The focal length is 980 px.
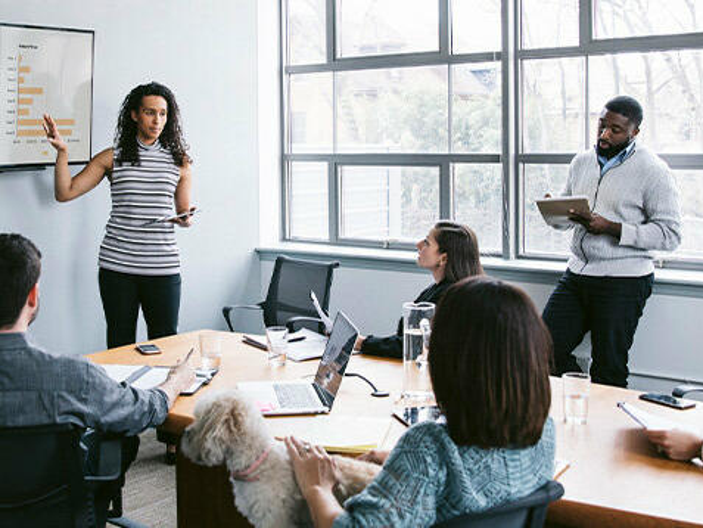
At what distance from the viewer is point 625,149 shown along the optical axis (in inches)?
160

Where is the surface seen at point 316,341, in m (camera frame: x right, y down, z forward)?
(-0.12, 0.26, 3.32)

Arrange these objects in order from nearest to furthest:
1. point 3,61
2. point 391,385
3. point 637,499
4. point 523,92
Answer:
point 637,499 → point 391,385 → point 3,61 → point 523,92

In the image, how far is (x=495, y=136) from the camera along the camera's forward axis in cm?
491

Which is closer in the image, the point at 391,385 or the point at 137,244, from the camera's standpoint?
the point at 391,385

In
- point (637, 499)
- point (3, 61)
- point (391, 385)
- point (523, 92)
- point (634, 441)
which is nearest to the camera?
point (637, 499)

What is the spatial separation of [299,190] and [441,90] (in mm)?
1129

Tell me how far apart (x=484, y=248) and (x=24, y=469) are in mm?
3313

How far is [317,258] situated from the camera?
5.48 m

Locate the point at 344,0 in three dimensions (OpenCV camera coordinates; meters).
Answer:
(-0.04, -1.49, 5.54)

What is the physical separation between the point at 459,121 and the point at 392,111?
17.8 inches

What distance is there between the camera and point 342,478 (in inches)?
74.1

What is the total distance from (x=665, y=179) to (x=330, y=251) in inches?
79.8

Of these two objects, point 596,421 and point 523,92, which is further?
point 523,92

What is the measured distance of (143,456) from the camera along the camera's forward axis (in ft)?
14.3

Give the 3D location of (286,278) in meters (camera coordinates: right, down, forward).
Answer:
(-0.30, 0.06, 4.51)

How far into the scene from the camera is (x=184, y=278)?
516cm

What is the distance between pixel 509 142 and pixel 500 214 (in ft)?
1.21

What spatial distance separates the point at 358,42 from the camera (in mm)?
5477

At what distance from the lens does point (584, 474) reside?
6.66 feet

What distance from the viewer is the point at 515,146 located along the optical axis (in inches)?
191

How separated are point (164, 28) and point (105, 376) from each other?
3.15 m

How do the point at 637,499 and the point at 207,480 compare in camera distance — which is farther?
the point at 207,480
